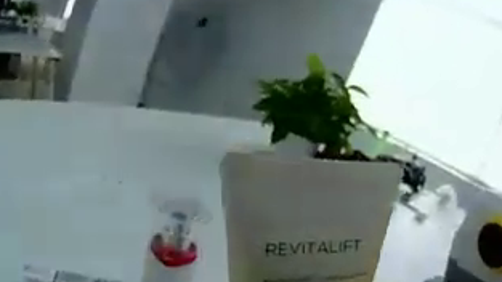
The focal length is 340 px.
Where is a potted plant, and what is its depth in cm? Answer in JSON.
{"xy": [310, 108], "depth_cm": 102.7}
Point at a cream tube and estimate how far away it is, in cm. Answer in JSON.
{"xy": [307, 220], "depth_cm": 10.0}
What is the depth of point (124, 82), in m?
2.61
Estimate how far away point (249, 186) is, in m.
0.10
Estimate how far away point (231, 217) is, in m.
0.10
